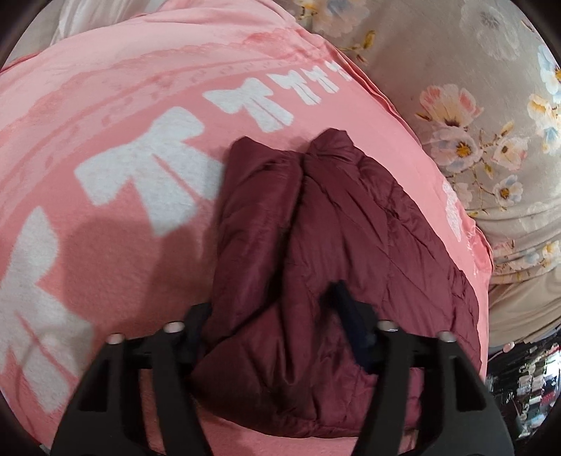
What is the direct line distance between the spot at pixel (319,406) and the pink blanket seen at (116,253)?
From the spot at pixel (319,406) to the pink blanket seen at (116,253) it is 14.4 cm.
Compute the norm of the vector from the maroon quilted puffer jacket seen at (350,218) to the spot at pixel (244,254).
distance from the maroon quilted puffer jacket seen at (350,218) to the spot at pixel (244,254) is roughly 8.2 cm
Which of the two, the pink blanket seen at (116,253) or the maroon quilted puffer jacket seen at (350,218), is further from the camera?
In this photo, of the pink blanket seen at (116,253) and the maroon quilted puffer jacket seen at (350,218), the more distant one is the maroon quilted puffer jacket.
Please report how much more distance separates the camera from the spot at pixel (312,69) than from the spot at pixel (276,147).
The camera's distance to the spot at pixel (312,69) is greater than its distance to the spot at pixel (276,147) by 20.4 cm.
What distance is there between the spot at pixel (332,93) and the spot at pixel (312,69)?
The distance from the spot at pixel (332,93) to the spot at pixel (312,69) is 8.7 cm.
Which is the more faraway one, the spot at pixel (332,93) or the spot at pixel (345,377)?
Checking the spot at pixel (332,93) against the spot at pixel (345,377), the farther from the camera turns out to be the spot at pixel (332,93).
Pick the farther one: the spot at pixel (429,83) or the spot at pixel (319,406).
Seen from the camera, of the spot at pixel (429,83) and the spot at pixel (319,406) the further one is the spot at pixel (429,83).
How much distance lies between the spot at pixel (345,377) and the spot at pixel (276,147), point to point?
A straight line from the spot at pixel (345,377) to the spot at pixel (276,147) would be 20.5 cm long.
